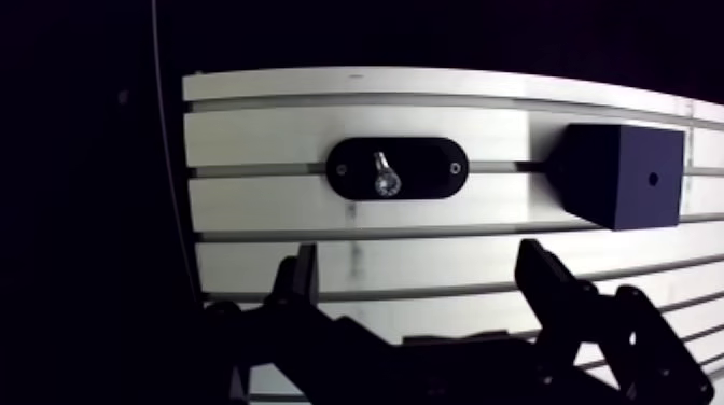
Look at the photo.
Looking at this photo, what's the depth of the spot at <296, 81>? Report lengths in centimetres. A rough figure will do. 29 cm.
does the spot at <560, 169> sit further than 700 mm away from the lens No.
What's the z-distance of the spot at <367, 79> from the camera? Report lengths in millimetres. 290 mm.
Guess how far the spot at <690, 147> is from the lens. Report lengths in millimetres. 307 mm.
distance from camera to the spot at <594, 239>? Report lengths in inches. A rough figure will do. 13 in.
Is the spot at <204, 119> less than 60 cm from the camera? Yes.
